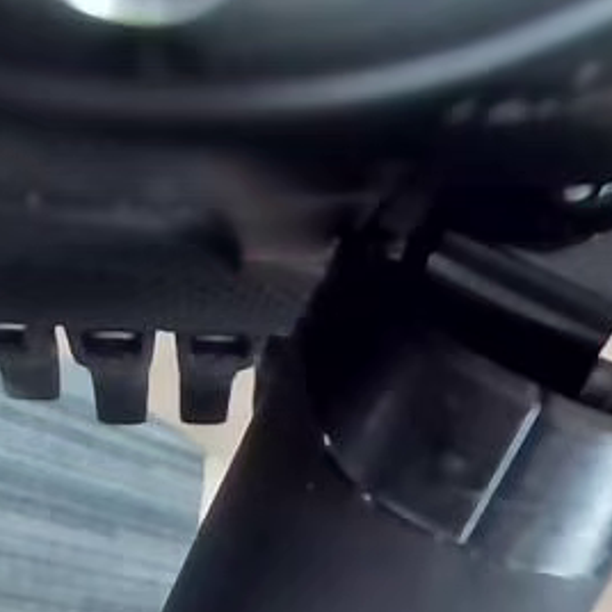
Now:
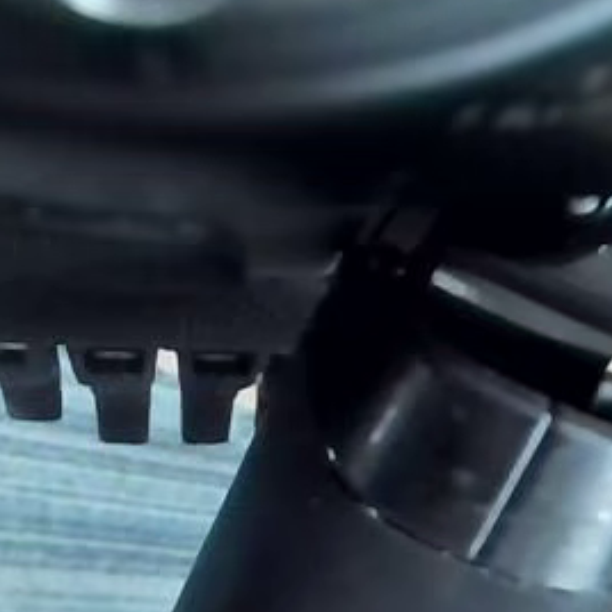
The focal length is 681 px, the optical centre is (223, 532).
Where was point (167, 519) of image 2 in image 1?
[14, 460]
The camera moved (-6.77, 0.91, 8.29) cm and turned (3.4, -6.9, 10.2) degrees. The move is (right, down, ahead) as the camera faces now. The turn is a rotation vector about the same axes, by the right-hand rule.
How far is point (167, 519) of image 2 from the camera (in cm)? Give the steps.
Same point in image 1: (14, 460)
Lens distortion: small
With the camera's turn undone = (14, 460) rotated by (-3.4, 6.9, -10.2) degrees = (96, 532)
Parallax in x = 96 - 167 = -71 px
Pixels from centre = 96 - 223 = -127 px
Depth = (focal length * move right - pixels from centre * move ahead) / parallax = (681 * (-6.77) - (-127) * 8.29) / (-71) = (-4610.37 - (-1052.83)) / (-71) = -3557.54 / (-71) = 50.1 cm
